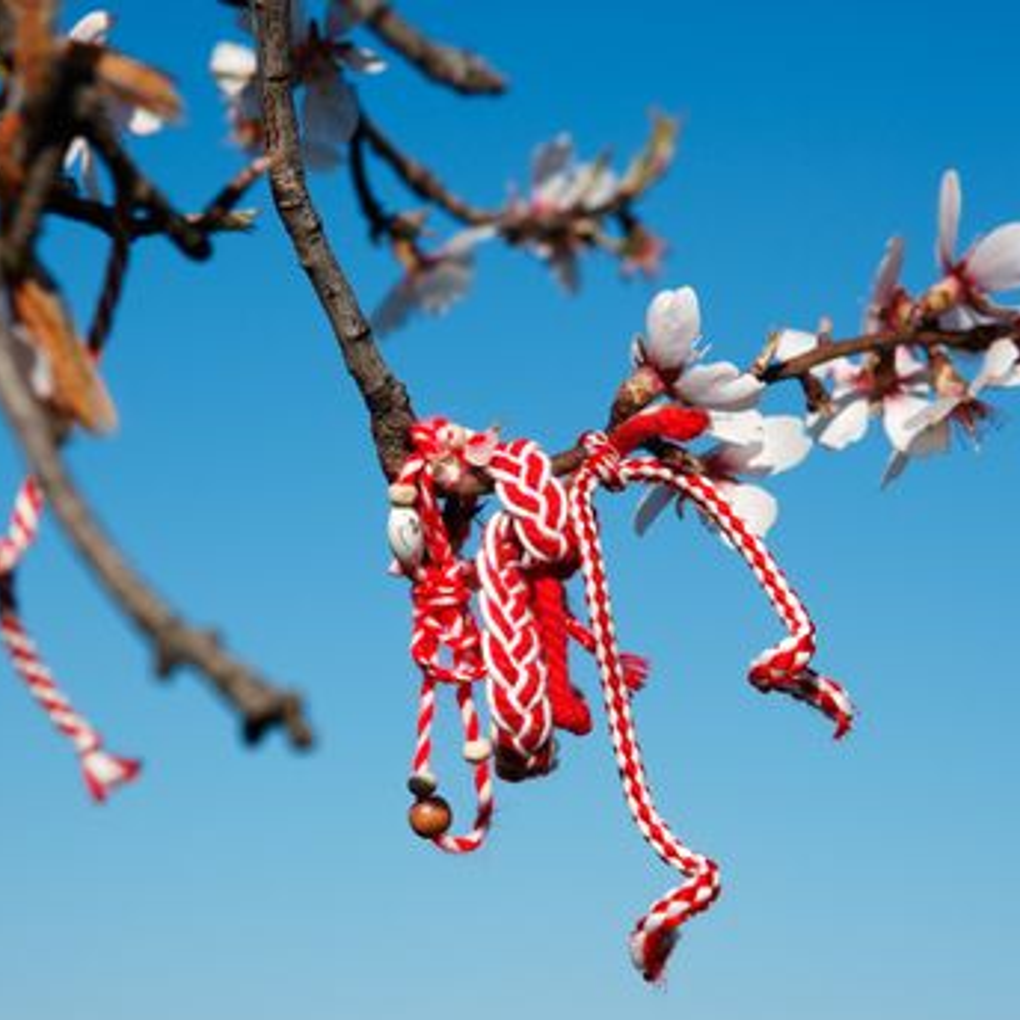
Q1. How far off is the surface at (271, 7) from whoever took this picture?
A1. Close to 21.4 in.

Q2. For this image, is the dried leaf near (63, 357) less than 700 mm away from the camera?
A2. yep

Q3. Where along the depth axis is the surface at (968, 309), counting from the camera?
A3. It's roughly 23.1 in from the lens.

